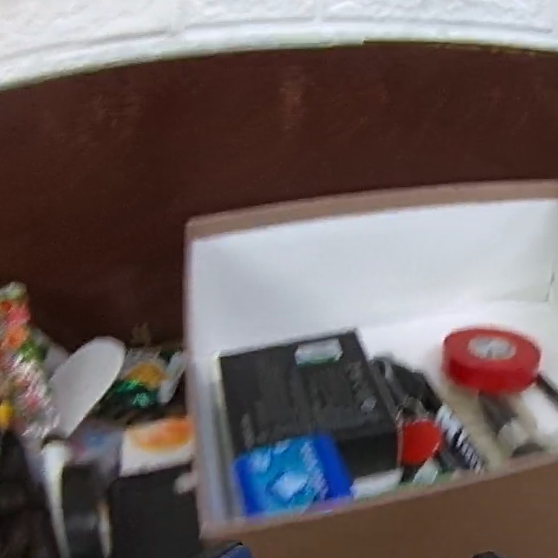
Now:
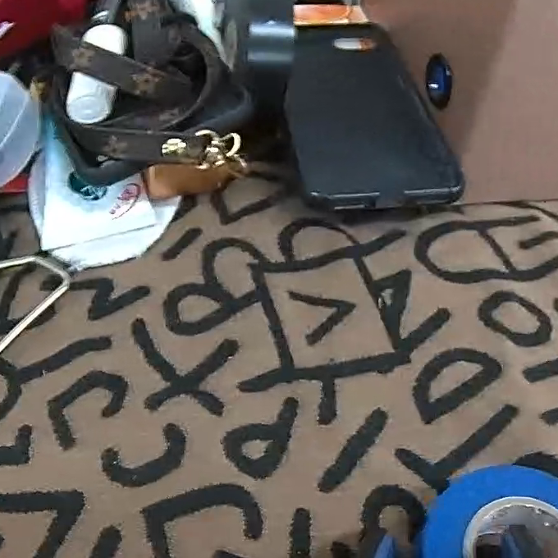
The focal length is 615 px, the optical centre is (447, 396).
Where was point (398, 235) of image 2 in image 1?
out of view
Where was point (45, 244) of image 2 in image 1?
out of view
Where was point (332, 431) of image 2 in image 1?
out of view
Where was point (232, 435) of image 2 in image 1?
out of view
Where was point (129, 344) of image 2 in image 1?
out of view
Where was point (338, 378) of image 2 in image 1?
out of view
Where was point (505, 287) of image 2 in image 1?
out of view
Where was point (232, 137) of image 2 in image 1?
out of view
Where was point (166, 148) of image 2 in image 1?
out of view
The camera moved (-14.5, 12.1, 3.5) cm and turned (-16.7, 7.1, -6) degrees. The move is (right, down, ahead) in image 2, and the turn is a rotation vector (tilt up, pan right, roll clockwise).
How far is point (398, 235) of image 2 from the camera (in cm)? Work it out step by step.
Same point in image 1: out of view, so can't triangulate
Depth: about 24.2 cm
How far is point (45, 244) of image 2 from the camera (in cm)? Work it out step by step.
Same point in image 1: out of view, so can't triangulate
Depth: about 18.6 cm
